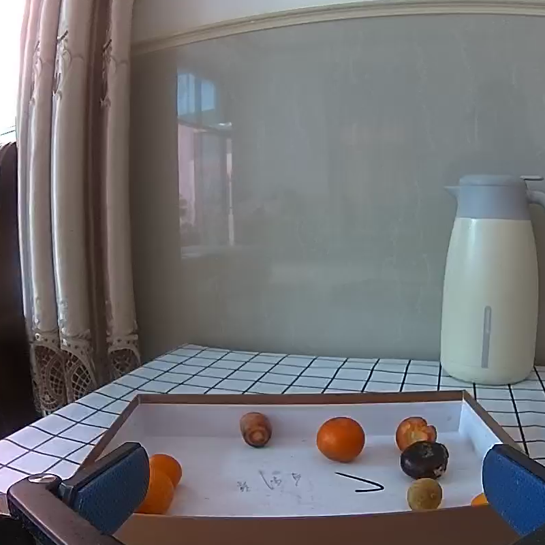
Planning a pinch grasp: is the round tangerine seen at (338, 440) narrower than the 4 inches finger gap? Yes.
Between the cream jug and the dark purple fruit, which is further from where the shot was taken? The cream jug.
